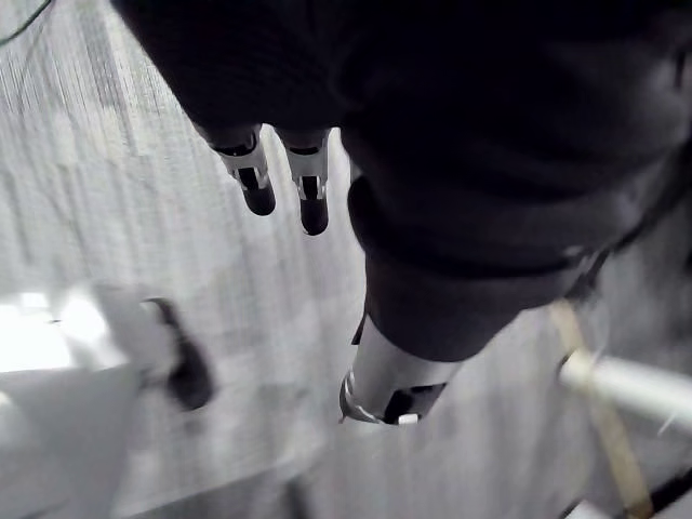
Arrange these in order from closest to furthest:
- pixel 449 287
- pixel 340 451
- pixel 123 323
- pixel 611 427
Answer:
pixel 449 287 < pixel 123 323 < pixel 340 451 < pixel 611 427

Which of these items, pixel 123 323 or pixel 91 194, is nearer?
pixel 123 323

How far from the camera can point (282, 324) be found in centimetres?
57.8

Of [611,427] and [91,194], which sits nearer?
[91,194]

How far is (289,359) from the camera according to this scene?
0.584 meters

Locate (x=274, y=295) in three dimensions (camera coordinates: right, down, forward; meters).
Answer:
(-0.142, 0.043, 0.571)

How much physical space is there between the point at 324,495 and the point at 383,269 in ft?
2.252

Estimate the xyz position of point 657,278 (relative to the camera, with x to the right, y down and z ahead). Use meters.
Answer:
(0.819, 0.018, 0.880)

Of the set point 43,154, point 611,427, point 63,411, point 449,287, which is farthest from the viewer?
point 611,427

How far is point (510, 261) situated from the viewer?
0.062 meters

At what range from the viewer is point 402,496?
667mm

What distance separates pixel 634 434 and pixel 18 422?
1225 mm

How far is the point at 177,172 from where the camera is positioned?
0.521 meters

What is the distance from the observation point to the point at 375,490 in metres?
0.646

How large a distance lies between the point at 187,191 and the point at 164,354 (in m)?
0.255

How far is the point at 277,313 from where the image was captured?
574 millimetres

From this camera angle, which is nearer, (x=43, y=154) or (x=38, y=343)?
(x=38, y=343)

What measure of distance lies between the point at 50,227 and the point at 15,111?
17.2 cm

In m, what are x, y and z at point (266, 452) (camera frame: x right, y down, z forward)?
(-0.157, 0.320, 0.579)

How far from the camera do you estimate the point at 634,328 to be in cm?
86.2

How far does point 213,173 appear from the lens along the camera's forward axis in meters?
0.535

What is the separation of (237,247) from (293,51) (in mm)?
520

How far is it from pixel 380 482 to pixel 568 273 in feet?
2.356
